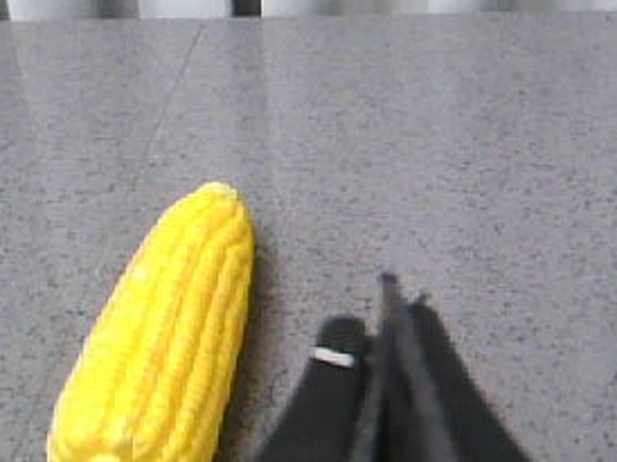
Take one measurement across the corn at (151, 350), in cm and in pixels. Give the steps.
Physical size ≈ 4.8 cm
Endpoints: (91, 331), (230, 377)
Size in pixels = √((230 - 91)² + (377 - 331)²) = 146 px
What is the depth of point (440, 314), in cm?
44.7
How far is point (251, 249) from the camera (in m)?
0.45
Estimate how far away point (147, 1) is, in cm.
77.8
